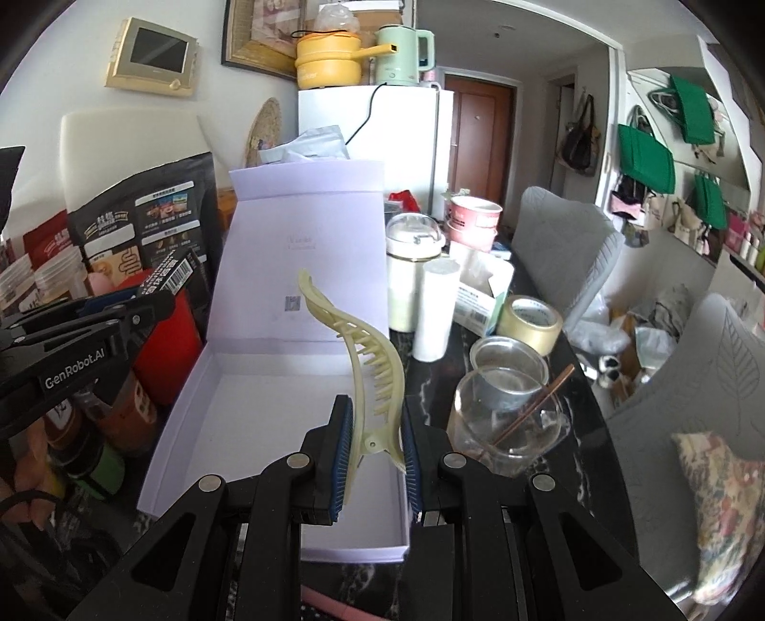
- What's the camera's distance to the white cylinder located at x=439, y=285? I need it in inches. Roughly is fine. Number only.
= 13
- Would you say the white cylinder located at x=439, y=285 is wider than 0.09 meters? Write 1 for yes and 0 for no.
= 0
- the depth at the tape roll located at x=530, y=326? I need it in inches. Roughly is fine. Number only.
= 15
